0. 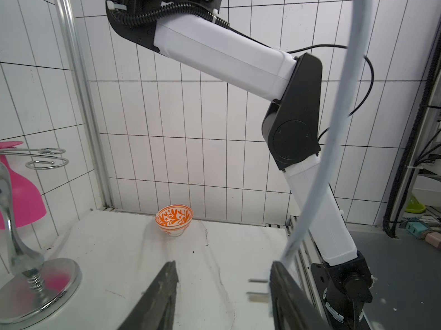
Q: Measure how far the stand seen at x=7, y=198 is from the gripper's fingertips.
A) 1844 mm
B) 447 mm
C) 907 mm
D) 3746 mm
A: B
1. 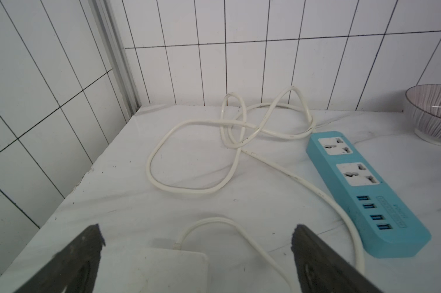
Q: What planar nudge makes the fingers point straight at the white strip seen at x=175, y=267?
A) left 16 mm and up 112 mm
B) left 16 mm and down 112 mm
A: B
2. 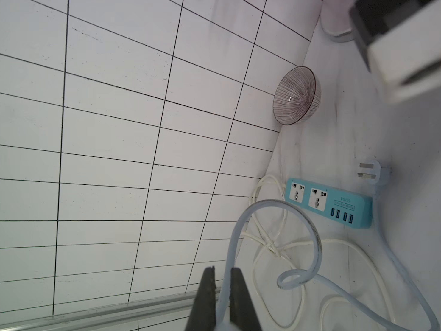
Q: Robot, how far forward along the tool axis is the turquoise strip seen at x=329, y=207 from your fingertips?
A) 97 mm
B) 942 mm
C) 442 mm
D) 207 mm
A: D
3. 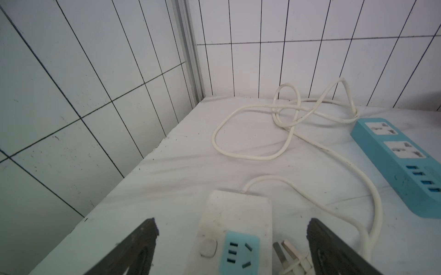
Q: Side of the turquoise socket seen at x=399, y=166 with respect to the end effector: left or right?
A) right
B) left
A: A
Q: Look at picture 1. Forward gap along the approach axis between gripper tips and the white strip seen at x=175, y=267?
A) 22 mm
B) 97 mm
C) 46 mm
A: C
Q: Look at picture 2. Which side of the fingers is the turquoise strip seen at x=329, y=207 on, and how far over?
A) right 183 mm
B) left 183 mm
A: A
